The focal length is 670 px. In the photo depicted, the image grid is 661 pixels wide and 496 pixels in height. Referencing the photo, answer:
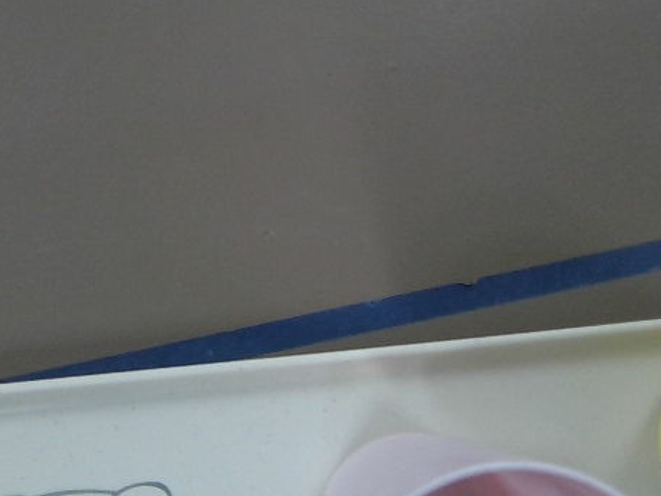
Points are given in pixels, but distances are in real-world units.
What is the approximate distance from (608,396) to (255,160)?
13.7 cm

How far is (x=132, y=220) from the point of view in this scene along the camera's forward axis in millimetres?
214

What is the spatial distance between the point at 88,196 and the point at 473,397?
14.0 centimetres

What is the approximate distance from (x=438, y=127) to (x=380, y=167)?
24 mm

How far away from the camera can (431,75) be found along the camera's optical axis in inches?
8.95

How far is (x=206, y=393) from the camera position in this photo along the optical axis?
0.207 meters

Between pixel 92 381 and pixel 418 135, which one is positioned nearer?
pixel 92 381

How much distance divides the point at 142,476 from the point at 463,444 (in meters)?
0.100

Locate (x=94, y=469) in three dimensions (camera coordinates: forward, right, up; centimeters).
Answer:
(20.3, -7.4, -6.9)

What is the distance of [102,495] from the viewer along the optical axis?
203 millimetres

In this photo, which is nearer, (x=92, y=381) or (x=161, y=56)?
(x=92, y=381)

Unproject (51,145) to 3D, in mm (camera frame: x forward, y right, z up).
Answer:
(213, -92, 34)

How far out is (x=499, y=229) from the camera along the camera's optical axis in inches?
8.84

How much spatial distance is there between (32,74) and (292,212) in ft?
0.320

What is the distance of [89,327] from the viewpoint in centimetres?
20.9

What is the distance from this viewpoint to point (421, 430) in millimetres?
214

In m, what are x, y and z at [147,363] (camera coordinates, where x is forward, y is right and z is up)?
(0.210, -0.059, -0.037)

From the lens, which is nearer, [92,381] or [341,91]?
[92,381]

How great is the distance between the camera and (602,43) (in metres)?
0.234

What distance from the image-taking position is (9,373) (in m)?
0.206

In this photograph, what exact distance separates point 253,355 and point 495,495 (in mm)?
88
